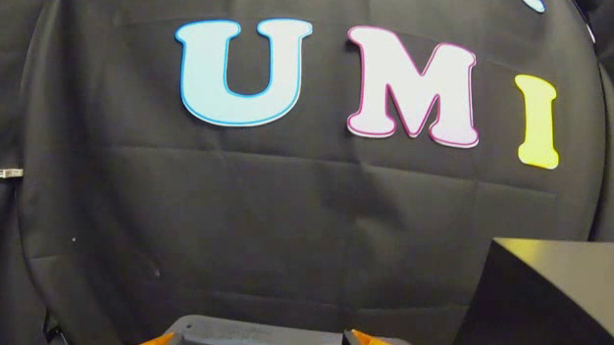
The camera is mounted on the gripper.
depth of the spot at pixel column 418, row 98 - 0.687 m
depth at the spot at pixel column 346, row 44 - 0.676 m
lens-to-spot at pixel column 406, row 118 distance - 0.688 m
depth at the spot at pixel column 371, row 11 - 0.679 m
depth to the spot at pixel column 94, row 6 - 0.638 m
